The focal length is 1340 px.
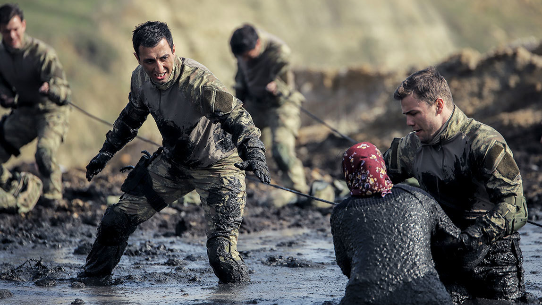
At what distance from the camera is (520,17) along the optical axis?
7723 centimetres

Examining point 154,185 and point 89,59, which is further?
point 89,59

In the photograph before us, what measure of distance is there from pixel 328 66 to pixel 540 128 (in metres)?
36.3

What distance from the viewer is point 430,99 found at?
8210 millimetres

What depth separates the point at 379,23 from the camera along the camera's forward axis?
68241 mm

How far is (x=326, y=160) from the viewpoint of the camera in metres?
27.1

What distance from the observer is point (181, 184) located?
10.6 metres

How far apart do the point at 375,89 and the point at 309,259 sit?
28787 millimetres

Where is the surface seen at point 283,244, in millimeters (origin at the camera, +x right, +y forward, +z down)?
(132, 14063, 971)

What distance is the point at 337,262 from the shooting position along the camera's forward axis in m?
7.90

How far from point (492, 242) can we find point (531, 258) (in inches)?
154

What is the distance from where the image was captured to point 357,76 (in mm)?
42309

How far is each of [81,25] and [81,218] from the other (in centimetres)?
3512

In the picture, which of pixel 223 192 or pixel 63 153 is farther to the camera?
pixel 63 153

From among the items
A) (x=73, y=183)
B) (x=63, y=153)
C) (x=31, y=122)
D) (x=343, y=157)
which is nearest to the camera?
(x=343, y=157)

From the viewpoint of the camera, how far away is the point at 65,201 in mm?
18362

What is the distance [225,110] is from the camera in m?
9.68

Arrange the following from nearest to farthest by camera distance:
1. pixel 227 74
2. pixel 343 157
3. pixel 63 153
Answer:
1. pixel 343 157
2. pixel 63 153
3. pixel 227 74

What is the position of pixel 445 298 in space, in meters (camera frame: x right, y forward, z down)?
(1.00, 7.62, 0.83)

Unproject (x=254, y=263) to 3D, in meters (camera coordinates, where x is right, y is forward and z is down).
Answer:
(-0.15, 12.18, 1.01)

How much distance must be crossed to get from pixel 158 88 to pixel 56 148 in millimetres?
7242

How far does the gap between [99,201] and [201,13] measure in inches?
1553
